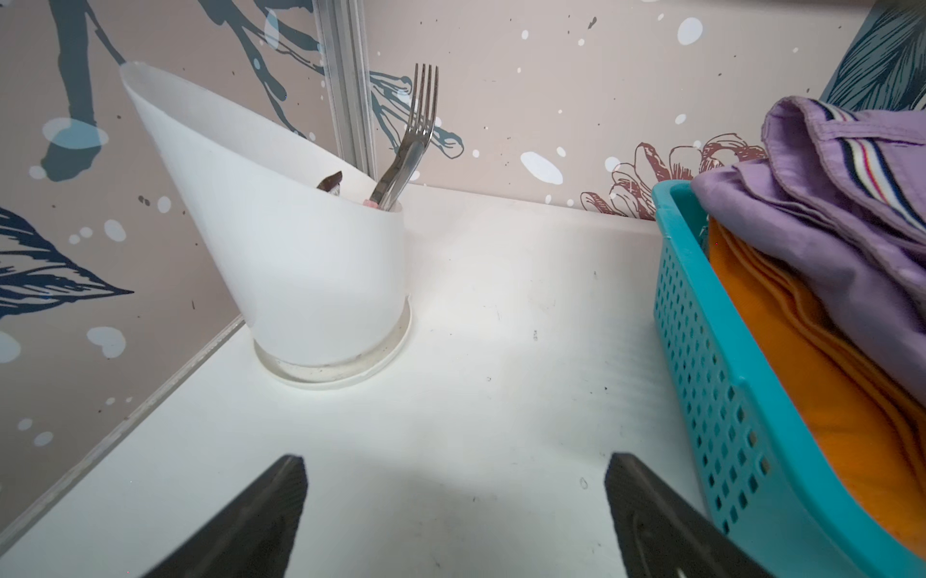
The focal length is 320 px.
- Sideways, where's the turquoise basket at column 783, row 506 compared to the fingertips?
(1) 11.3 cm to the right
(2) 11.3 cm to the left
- 1
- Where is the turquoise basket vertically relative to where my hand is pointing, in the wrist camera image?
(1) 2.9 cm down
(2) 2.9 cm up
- 1
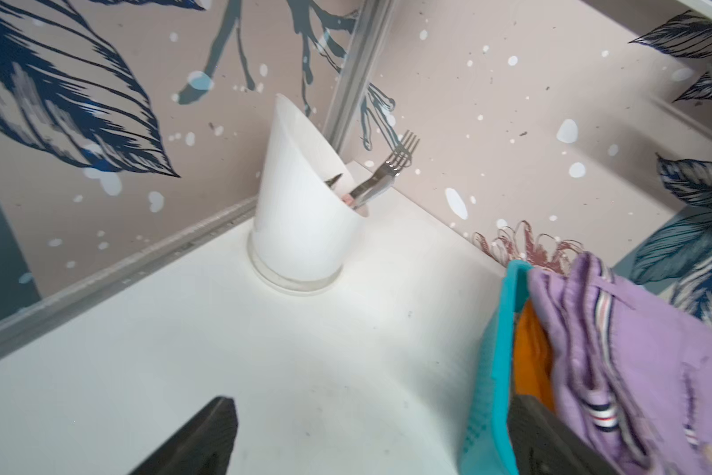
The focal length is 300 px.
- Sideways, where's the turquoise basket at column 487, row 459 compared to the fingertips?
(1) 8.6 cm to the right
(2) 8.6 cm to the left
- 1
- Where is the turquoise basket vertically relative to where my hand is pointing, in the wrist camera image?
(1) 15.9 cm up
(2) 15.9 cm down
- 2
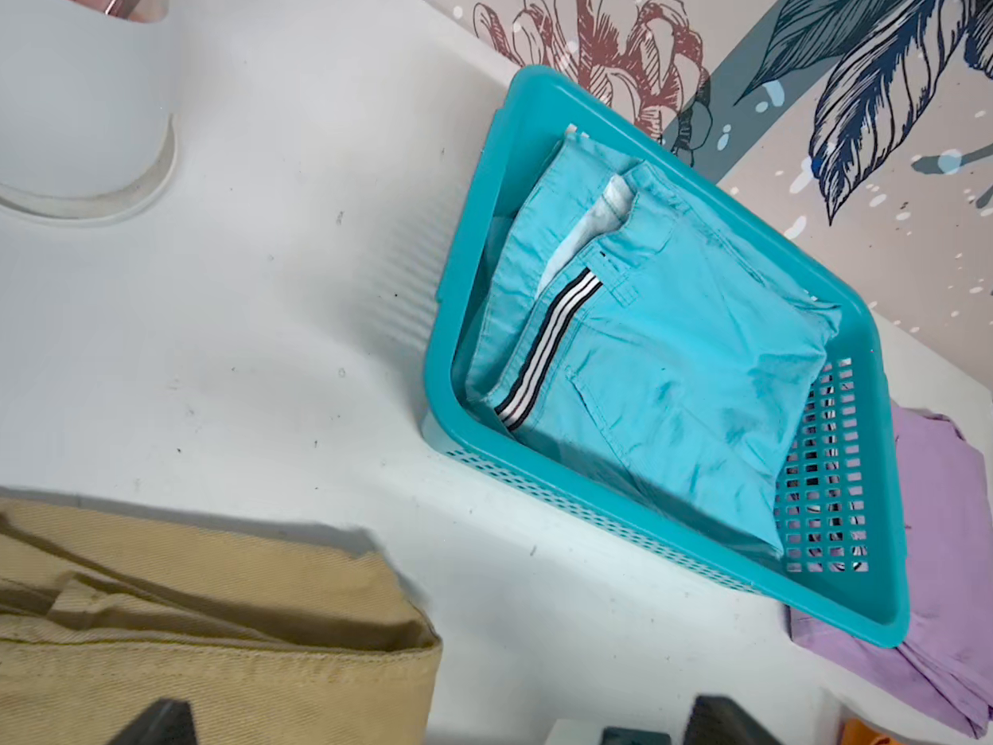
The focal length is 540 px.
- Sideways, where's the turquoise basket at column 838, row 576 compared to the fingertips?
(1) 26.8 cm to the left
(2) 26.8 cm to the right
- 2
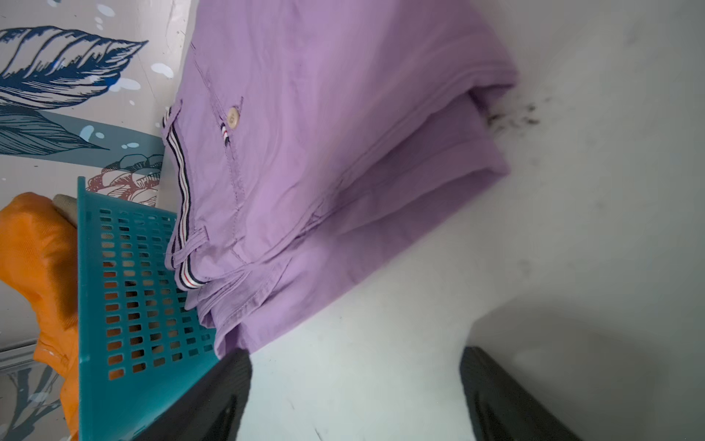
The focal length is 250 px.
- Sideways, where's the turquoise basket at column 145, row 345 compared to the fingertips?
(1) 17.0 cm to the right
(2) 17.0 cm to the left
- 2
